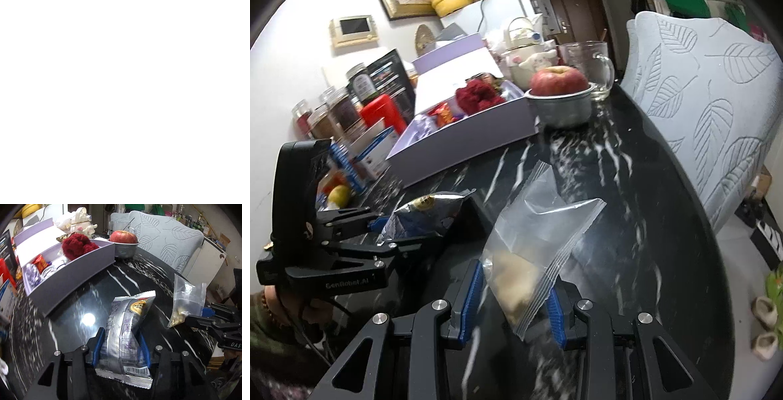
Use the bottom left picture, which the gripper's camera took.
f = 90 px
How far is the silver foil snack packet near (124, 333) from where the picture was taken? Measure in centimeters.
I'd estimate 8.0 centimeters.
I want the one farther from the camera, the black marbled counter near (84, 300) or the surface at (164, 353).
Probably the black marbled counter near (84, 300).
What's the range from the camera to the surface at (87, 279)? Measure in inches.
It's 7.3 inches away.
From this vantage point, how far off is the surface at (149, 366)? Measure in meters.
I'd estimate 0.061 meters.
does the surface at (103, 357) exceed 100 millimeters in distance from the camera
nope
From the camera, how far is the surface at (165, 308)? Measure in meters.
0.159 meters from the camera.
